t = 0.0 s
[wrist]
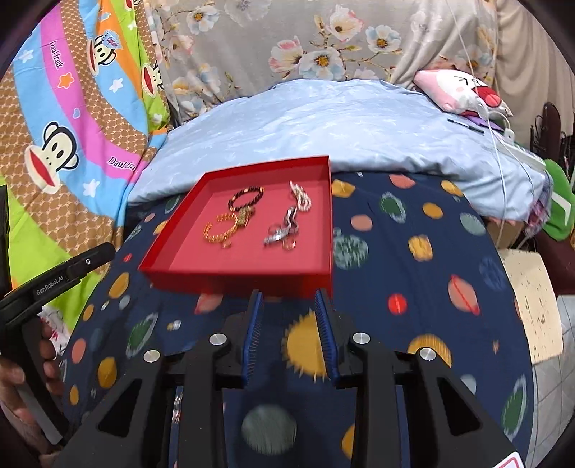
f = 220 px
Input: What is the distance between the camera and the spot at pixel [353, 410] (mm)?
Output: 144
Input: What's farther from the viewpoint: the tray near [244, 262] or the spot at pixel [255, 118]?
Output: spot at pixel [255, 118]
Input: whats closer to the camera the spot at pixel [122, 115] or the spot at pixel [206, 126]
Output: spot at pixel [122, 115]
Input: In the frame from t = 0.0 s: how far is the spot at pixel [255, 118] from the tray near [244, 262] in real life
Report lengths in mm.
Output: 604
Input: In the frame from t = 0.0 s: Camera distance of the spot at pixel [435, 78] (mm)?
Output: 588
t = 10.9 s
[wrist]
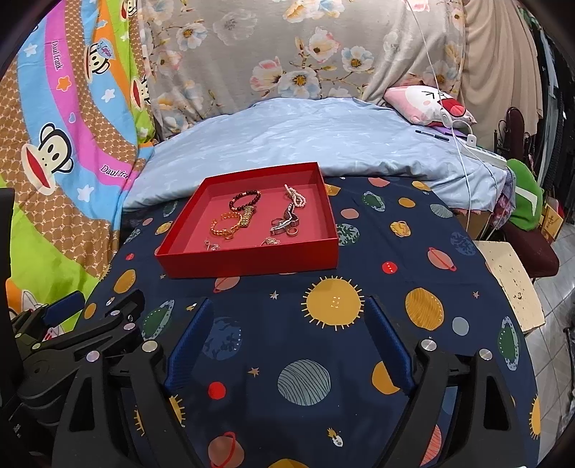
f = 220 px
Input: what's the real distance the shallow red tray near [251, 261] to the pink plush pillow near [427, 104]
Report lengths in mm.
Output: 987
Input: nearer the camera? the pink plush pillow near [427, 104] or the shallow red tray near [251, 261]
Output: shallow red tray
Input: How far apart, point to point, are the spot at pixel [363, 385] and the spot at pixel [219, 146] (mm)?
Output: 721
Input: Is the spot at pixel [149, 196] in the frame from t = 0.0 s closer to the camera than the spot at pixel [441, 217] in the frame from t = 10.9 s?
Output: No
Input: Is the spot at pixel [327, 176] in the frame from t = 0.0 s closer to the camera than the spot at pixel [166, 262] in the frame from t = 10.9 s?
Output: No
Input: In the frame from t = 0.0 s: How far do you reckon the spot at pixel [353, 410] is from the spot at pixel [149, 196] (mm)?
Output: 565
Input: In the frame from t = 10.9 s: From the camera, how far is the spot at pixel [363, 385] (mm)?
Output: 168
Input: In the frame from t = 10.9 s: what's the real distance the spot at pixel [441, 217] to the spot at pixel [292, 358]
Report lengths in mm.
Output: 340
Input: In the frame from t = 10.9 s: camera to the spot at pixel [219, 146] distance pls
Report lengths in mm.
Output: 655
